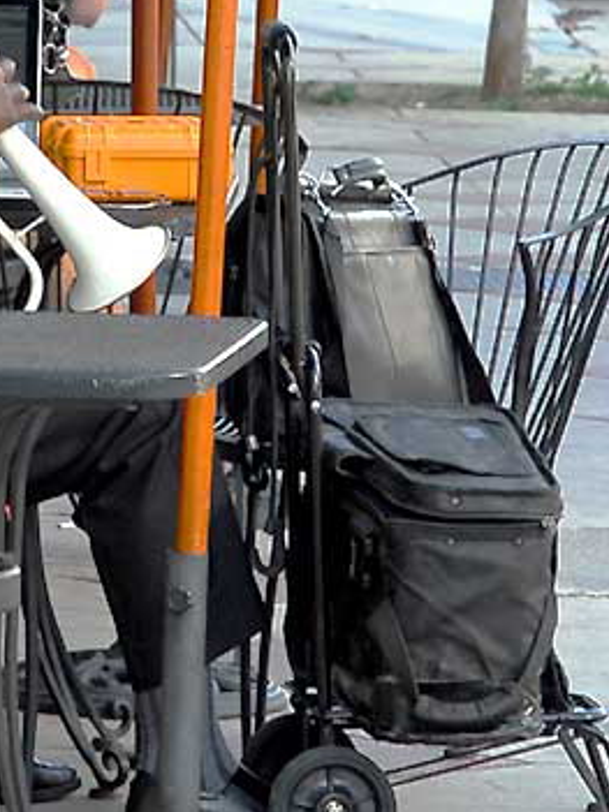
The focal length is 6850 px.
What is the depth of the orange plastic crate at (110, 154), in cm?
996.9
